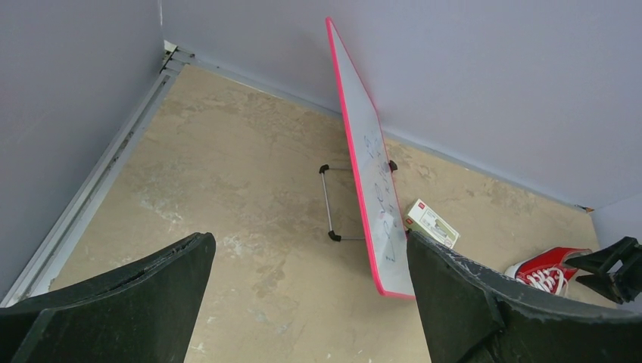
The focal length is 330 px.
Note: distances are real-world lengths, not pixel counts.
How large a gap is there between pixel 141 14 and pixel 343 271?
56.5 centimetres

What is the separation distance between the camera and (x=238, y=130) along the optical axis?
648mm

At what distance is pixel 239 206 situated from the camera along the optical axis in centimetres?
57.7

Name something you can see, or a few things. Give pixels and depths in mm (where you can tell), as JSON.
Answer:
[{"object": "wire stand", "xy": [327, 203]}, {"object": "shoe", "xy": [549, 271], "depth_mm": 679}]

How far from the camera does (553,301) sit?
0.07m

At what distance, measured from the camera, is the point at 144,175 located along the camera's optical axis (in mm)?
547

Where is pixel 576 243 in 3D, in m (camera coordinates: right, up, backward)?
(0.639, -0.151, -0.820)

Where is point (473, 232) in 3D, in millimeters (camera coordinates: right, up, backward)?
(331, -107, -727)

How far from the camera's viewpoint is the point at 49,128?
420 mm

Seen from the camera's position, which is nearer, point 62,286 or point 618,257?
point 62,286

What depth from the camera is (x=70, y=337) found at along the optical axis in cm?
6.5

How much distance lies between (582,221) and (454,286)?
3.347 ft

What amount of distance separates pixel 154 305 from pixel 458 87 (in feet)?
2.21

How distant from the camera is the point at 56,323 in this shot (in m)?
0.06

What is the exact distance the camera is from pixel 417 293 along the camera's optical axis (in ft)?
0.43

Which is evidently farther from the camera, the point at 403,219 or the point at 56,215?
the point at 403,219

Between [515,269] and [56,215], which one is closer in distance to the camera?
[56,215]

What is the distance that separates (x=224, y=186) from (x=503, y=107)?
0.58 m
